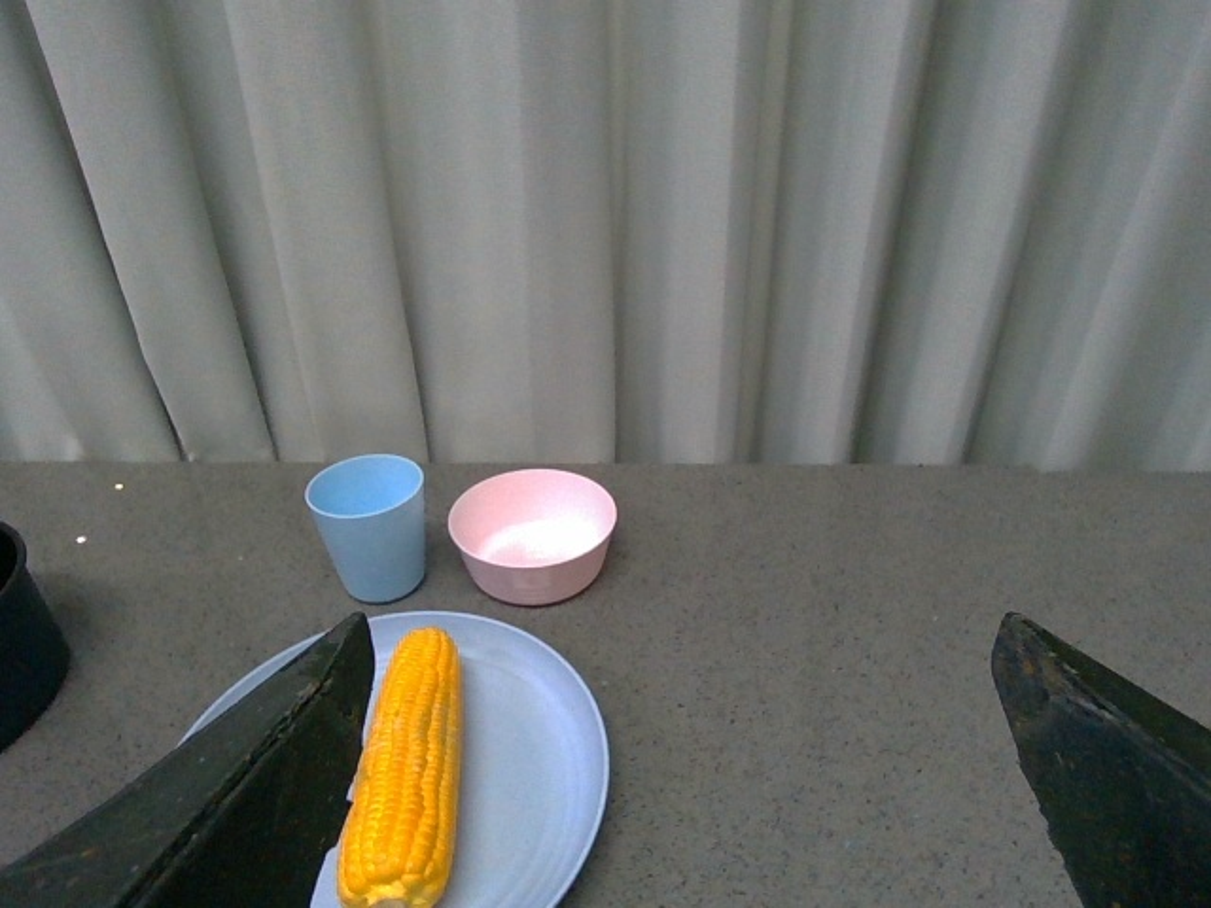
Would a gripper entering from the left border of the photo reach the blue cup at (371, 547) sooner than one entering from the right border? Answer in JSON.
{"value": "yes"}
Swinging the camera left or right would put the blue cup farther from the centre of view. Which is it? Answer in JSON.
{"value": "right"}
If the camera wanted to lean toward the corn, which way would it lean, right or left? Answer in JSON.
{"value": "left"}
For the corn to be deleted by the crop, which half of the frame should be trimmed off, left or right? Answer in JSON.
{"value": "left"}
